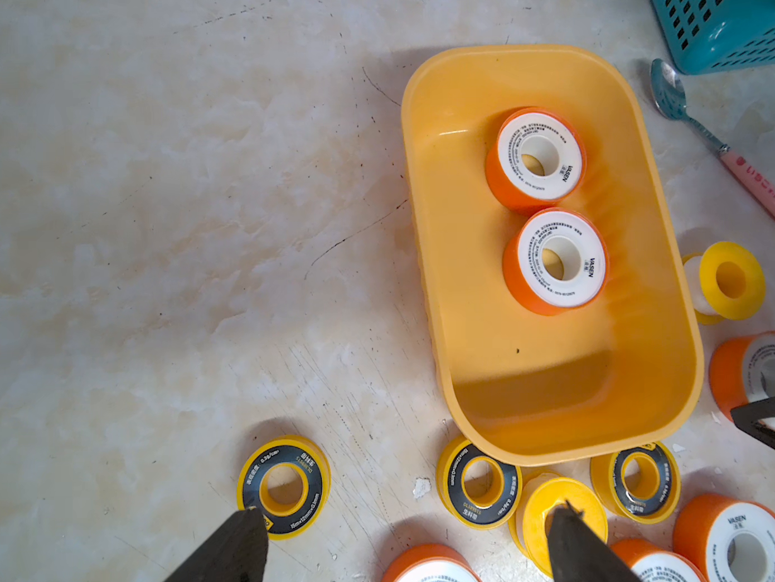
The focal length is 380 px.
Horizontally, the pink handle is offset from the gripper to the right.
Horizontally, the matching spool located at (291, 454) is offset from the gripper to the left.
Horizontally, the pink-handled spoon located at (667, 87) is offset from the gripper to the right.
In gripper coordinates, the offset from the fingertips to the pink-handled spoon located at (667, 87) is 23 centimetres to the right, 11 centimetres up and 31 centimetres forward.
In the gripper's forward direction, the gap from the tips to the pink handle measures 26 centimetres.
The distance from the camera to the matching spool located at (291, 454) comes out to 23 centimetres.
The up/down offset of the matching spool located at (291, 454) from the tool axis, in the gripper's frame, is 8 centimetres down.
